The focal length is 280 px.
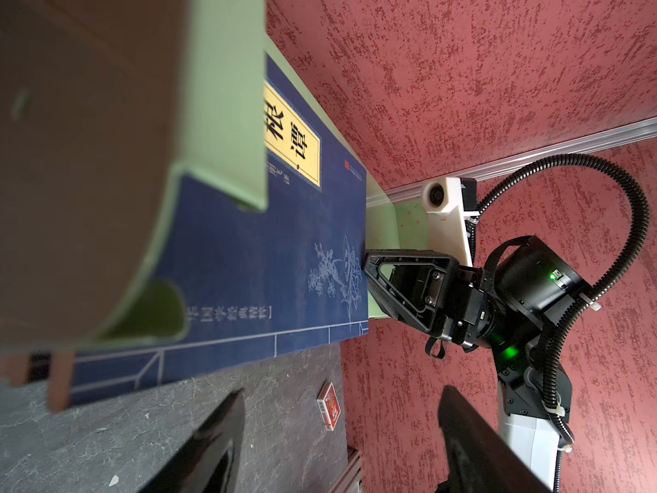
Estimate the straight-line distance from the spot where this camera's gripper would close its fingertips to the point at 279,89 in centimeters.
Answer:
14.1

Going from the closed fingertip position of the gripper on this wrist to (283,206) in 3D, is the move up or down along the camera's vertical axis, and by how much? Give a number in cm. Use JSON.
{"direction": "up", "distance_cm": 6.9}

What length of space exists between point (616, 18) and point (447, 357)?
72.4cm

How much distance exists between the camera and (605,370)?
61.6 cm

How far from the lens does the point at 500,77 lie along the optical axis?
466mm

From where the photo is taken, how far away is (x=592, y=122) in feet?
2.011

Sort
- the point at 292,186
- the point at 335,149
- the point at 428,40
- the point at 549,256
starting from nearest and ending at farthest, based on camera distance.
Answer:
the point at 292,186, the point at 335,149, the point at 549,256, the point at 428,40

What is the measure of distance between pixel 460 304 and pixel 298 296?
15.6 cm

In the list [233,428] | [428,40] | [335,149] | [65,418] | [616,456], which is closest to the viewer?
[233,428]

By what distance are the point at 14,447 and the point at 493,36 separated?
2.293 feet

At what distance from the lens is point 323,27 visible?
0.374 m

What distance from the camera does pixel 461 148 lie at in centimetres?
68.1

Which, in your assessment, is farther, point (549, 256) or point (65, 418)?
point (65, 418)

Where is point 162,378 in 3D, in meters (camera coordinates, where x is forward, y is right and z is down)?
(0.077, -0.044, 0.033)

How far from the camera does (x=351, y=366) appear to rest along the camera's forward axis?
0.898 meters

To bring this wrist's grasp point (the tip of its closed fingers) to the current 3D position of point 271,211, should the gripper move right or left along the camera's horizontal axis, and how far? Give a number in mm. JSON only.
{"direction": "left", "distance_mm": 30}

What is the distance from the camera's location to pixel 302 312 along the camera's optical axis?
0.140 m

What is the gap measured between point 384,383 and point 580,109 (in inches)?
31.76

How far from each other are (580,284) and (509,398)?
0.133 metres

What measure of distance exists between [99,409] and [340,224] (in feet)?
1.097

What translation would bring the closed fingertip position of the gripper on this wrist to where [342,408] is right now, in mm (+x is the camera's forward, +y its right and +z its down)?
(717, 39, 390)

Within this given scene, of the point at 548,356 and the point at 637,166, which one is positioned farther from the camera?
the point at 637,166

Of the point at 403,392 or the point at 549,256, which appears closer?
the point at 549,256

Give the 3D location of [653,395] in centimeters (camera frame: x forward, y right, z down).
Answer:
(57.2, 71.6, 30.5)

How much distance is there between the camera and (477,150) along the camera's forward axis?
0.699 m

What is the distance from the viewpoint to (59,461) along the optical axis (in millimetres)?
282

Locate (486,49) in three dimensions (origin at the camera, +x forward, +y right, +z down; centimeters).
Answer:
(41.3, 24.5, -28.3)
